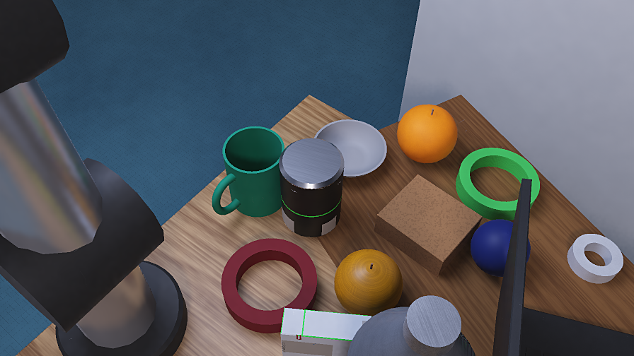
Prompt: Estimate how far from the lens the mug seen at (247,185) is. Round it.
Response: 0.7 meters

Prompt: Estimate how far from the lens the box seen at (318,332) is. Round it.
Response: 0.5 meters

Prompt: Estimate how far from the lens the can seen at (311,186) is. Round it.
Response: 0.6 meters

